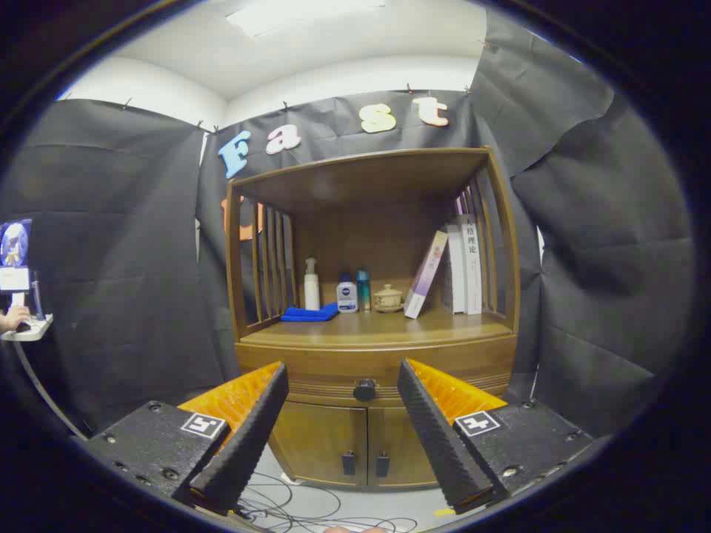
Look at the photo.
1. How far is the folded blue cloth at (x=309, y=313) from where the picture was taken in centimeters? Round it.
61 centimetres
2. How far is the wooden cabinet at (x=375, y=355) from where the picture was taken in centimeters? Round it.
37 centimetres
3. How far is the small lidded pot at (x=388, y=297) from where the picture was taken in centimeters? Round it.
65 centimetres
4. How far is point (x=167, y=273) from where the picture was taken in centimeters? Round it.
91 centimetres
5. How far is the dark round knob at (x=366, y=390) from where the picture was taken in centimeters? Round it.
33 centimetres
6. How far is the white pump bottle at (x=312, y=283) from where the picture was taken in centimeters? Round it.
72 centimetres
